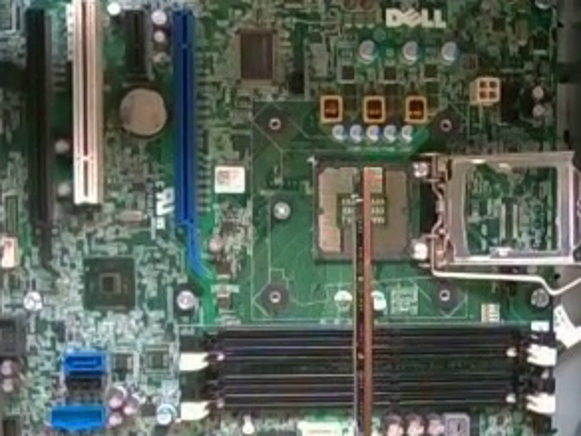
The spot at (271, 182) appears at a camera distance of 345 mm.
From the lens, the spot at (301, 271) is about 345 mm away.
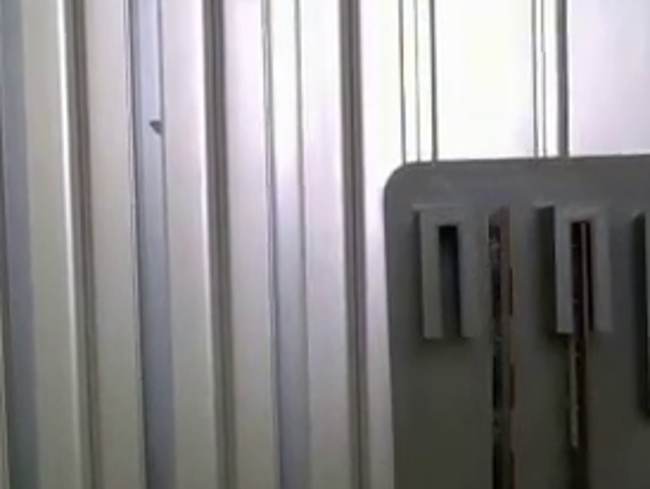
The spot at (226, 283) appears at a camera distance of 279 mm.
From the lens, the spot at (255, 464) is about 277 mm away.
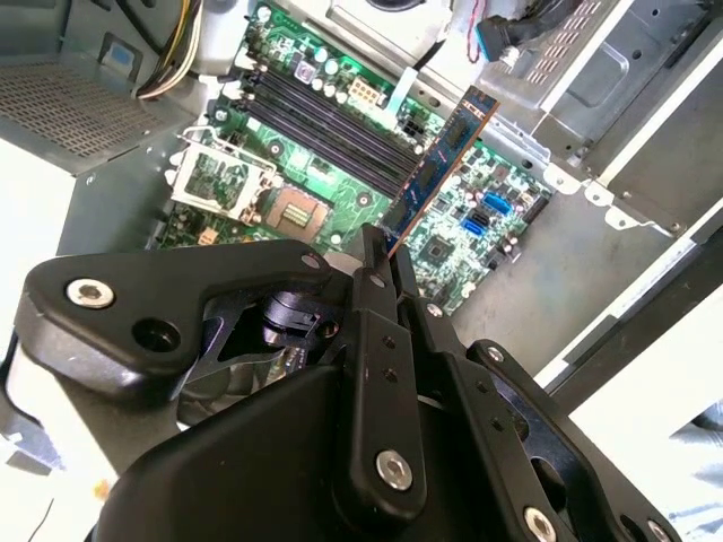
The spot at (388, 191) appears at a camera distance of 331 mm.
From the lens, the spot at (311, 117) is about 308 mm away.
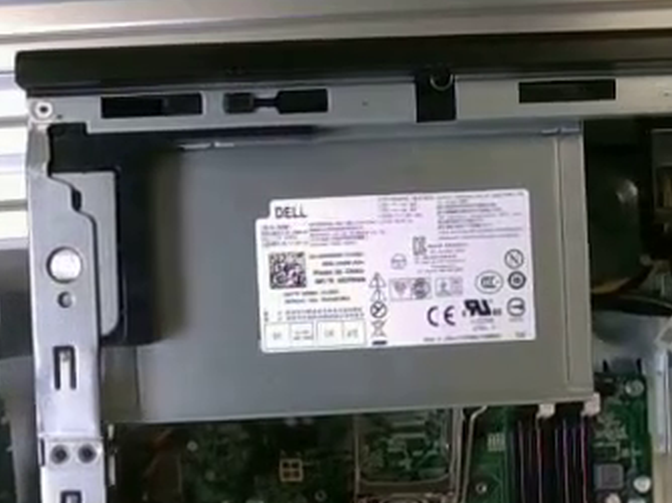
The spot at (306, 355) appears at a camera distance of 223 mm.
From the lens, the spot at (304, 43) is about 216 mm away.
